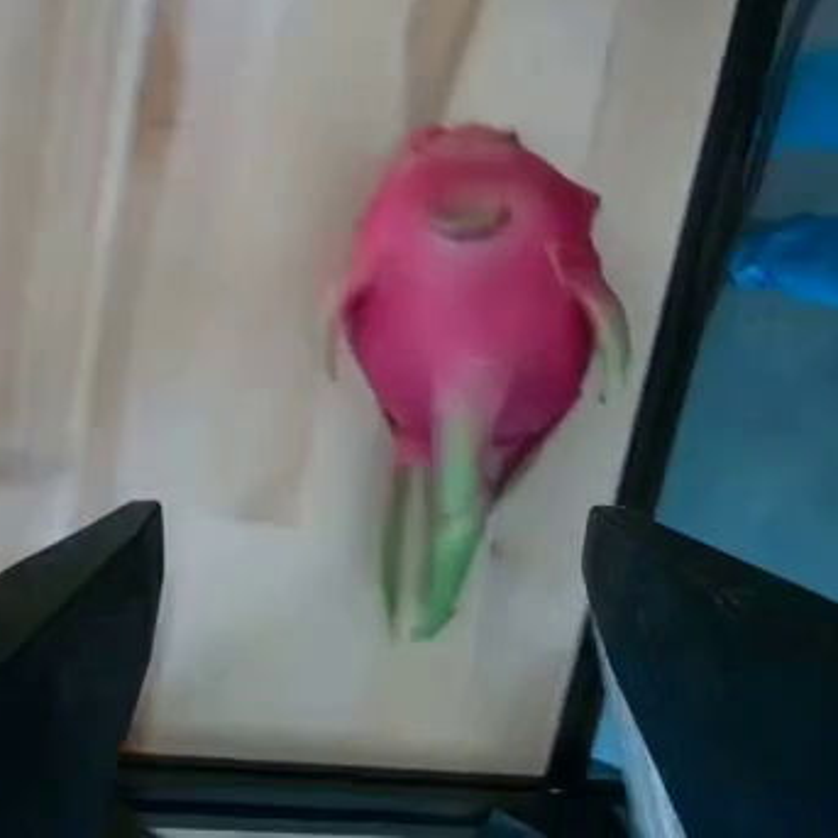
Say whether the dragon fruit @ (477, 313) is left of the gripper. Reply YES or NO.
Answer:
NO
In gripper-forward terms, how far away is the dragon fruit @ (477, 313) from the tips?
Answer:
138 mm
